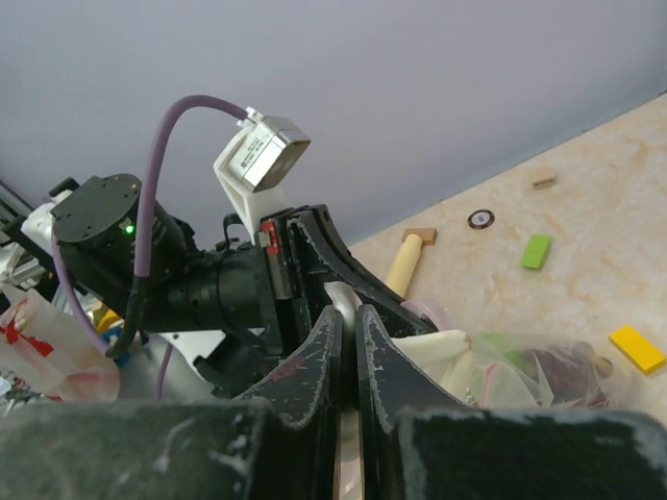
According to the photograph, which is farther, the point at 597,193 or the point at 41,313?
the point at 41,313

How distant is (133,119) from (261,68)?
0.19 m

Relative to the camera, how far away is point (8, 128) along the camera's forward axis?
2.036 feet

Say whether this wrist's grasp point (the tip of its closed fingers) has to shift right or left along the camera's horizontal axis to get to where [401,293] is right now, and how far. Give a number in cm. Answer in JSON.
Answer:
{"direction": "right", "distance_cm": 8.7}

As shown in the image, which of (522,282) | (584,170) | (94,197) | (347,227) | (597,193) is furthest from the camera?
(347,227)

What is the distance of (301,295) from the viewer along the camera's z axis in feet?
0.92

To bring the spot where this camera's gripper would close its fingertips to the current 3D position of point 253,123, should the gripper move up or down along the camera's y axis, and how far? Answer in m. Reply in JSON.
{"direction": "up", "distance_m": 0.102}

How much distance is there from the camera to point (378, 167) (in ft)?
2.44

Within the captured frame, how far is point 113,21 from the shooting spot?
561 millimetres

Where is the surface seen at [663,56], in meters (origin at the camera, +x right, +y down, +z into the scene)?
(0.543, -0.319, 0.699)

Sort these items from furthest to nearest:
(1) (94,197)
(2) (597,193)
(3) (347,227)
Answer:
(3) (347,227) → (2) (597,193) → (1) (94,197)

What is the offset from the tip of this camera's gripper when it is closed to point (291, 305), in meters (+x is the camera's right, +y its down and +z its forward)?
(-0.033, 0.014, 0.137)

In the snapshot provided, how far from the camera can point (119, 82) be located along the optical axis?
1.986 feet

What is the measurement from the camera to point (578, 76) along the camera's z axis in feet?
2.29

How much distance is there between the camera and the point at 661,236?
1.685ft

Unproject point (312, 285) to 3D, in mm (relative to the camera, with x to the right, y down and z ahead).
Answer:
(-13, 23, 286)

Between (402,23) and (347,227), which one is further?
(347,227)

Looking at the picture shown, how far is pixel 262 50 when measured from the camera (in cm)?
60.8

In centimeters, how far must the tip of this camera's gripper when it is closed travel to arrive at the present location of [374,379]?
6.4

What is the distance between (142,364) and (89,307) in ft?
0.78

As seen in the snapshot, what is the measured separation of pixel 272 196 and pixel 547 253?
42.0 centimetres

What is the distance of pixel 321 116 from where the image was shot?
67.6 centimetres

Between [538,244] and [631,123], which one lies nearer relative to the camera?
[538,244]

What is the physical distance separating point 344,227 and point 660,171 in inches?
19.21

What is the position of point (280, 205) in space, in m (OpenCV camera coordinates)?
(-0.034, -0.029, 0.301)

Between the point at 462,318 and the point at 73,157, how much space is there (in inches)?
22.80

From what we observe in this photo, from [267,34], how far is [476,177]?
419 millimetres
